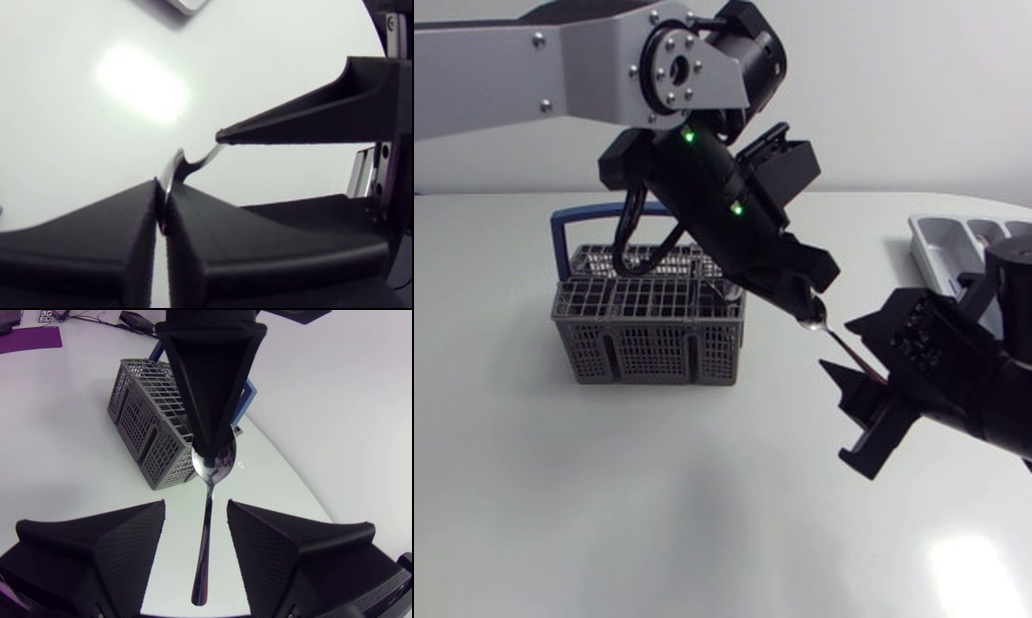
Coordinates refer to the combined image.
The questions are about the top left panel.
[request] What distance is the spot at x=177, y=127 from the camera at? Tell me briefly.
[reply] Close to 33.3 cm.
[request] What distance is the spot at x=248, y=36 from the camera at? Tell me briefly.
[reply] Close to 41.1 cm.
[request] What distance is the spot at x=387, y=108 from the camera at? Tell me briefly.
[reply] Close to 10.6 cm.
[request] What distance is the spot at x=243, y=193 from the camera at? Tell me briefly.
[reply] Close to 35.4 cm.
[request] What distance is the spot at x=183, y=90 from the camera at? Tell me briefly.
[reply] Close to 34.7 cm.
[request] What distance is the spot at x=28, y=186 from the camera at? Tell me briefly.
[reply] Close to 25.3 cm.
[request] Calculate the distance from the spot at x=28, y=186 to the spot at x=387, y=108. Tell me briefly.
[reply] About 27.9 cm.
